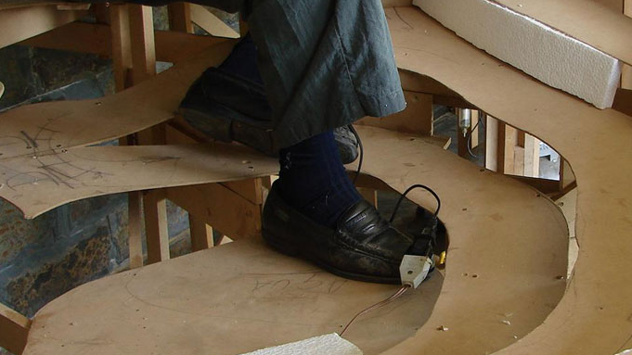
Please estimate how far the black leather shoe near (243, 115) lies from point (534, 279). A rough figure will do. Tell me briefly.
Looks like 2 feet.
Please estimate how far the foam scenery block near (521, 40) lies from point (39, 192). A rough figure will do. Tell me briefly.
Looks like 3 feet.
Please estimate how far point (63, 140) lies from point (328, 310). A rough figure will do. Tell me briefly.
Looks like 2 feet.
How far is the foam scenery block near (521, 40) from me, looking through this camera? A rough figure will do. Tell me briefly.
8 feet or so.
In this picture, how far from the camera is the black sock near (316, 180)? A rough figure will do. Tell me briefly.
8 feet from the camera.
Camera distance of point (534, 279)? A rough figure will do. Answer in a sentence.
The depth is 7 feet.
please estimate depth for point (328, 310)
A rough figure will do. Tell me briefly.
Roughly 7 feet.
distance from camera to the black leather shoe near (243, 115)? A rough figure will do. Tell me briefly.
8 feet.
